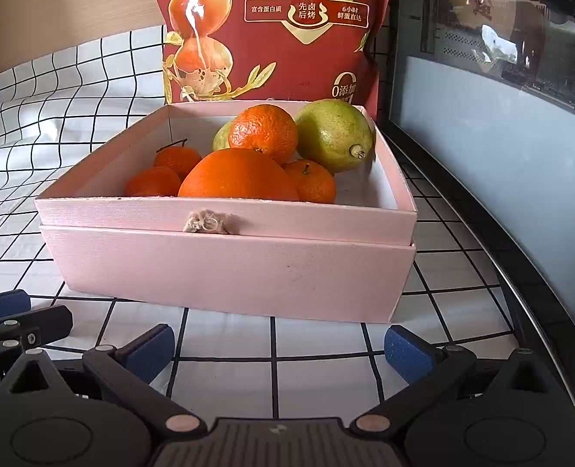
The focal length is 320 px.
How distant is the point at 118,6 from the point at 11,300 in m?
0.41

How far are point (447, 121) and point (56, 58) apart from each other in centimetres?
52.5

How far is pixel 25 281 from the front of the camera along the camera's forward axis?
177 mm

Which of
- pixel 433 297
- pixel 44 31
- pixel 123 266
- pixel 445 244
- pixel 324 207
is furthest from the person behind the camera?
pixel 44 31

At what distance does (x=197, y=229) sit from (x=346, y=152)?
13.0 cm

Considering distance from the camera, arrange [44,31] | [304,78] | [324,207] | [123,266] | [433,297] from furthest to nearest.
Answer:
[44,31]
[304,78]
[433,297]
[123,266]
[324,207]

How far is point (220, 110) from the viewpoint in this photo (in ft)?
0.96

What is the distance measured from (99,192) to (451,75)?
0.28 metres

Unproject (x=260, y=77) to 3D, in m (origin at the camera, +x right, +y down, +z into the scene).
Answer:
(-0.026, -0.154, 0.292)

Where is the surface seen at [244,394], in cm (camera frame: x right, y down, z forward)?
(-1.8, 7.0, 12.8)

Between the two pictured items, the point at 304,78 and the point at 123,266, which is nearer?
the point at 123,266

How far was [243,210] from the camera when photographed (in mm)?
131

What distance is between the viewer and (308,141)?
0.23 metres

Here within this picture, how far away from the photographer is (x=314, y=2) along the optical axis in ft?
0.81

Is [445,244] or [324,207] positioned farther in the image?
[445,244]

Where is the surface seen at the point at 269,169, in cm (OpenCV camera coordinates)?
(-0.9, -3.4, 16.9)

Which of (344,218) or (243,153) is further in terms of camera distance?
(243,153)

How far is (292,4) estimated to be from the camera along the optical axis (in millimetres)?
250

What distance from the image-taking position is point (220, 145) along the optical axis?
0.820ft

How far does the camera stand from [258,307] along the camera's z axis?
0.16 meters

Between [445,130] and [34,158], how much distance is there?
48.7 cm

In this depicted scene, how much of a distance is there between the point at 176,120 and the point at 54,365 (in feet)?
0.91

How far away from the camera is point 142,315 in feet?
0.53
